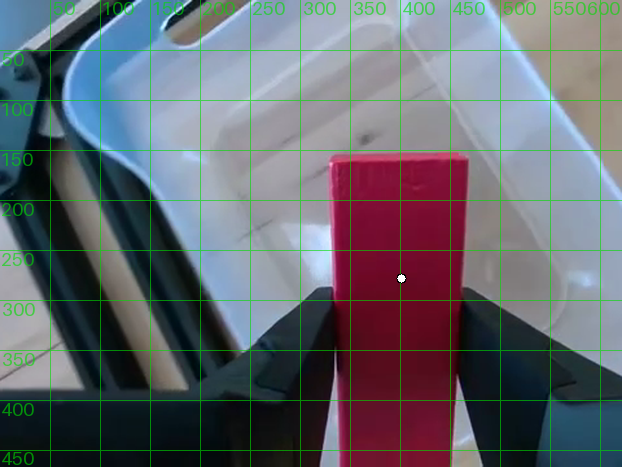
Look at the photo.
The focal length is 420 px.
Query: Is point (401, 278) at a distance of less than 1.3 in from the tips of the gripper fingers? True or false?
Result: true
